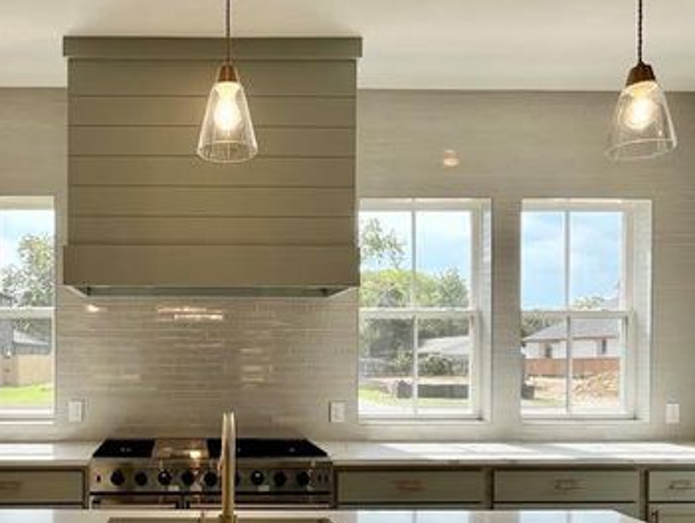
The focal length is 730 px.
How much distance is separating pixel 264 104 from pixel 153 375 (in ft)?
5.03

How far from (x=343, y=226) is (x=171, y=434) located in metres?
1.45

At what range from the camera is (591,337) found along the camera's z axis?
15.0ft

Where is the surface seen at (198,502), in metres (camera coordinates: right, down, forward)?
(-0.67, 1.09, 3.15)

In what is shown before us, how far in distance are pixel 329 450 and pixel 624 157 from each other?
6.69 ft

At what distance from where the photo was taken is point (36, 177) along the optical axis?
3.90 m

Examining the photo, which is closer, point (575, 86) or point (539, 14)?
point (539, 14)

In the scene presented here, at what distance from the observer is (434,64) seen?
409 cm

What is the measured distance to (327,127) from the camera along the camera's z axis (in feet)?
12.0

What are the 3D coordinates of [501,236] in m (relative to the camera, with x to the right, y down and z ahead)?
(0.82, -0.11, 4.47)

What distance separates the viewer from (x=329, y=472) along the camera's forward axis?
336 cm

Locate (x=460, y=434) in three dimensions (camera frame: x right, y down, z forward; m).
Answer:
(0.61, 0.99, 4.23)

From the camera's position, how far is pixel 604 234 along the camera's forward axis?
4.69 metres

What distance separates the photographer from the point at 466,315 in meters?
4.44

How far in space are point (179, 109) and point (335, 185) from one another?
2.70ft

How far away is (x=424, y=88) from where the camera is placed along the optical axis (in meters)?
4.42

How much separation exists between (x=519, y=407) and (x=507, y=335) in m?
0.41

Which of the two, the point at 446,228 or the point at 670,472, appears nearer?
the point at 670,472

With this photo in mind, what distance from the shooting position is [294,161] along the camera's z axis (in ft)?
11.8

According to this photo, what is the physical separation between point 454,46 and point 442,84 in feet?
1.66

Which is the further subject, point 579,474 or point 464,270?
point 464,270
